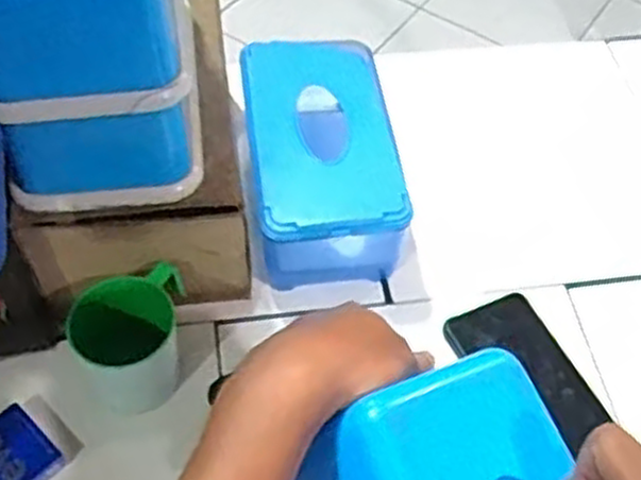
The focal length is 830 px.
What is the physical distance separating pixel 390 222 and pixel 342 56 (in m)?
0.192

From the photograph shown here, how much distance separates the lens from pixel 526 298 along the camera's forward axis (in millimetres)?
697

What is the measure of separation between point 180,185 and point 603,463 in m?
0.353

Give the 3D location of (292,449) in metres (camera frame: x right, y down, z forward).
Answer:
(-0.011, 0.081, 0.320)

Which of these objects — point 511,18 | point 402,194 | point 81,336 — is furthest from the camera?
point 511,18

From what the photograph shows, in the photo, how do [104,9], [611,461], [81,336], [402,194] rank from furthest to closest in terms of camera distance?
[402,194] → [81,336] → [104,9] → [611,461]

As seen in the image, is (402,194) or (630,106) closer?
(402,194)

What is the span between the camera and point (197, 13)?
0.694m

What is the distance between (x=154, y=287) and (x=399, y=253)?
0.213 metres

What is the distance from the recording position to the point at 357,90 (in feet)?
2.338

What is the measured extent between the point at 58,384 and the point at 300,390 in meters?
0.355

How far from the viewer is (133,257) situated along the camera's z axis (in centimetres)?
61.0

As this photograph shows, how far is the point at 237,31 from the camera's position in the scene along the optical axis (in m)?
2.154

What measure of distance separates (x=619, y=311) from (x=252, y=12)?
65.88 inches

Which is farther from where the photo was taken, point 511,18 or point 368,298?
point 511,18

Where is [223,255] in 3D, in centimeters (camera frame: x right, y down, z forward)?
(-7.2, 1.2, 62.2)

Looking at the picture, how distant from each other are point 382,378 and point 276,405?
0.065m

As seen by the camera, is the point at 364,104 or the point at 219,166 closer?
the point at 219,166

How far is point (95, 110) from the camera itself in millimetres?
496

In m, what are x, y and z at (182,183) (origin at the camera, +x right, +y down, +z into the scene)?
(-0.097, -0.040, 0.586)

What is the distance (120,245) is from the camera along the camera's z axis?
60.1cm

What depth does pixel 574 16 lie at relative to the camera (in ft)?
7.729

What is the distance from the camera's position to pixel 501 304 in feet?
2.252
